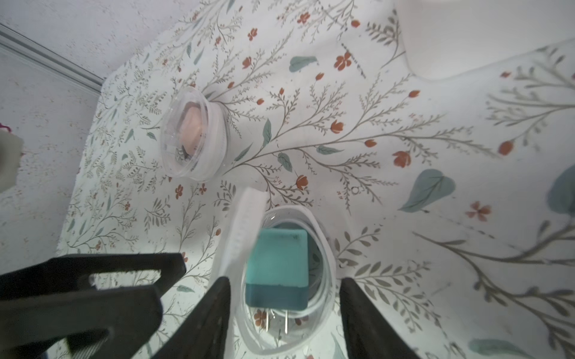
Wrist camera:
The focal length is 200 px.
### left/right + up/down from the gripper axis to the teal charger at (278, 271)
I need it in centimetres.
It's 0.5 centimetres left and 2.4 centimetres down.

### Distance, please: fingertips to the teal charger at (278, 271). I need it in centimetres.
It measures 3.9 centimetres.

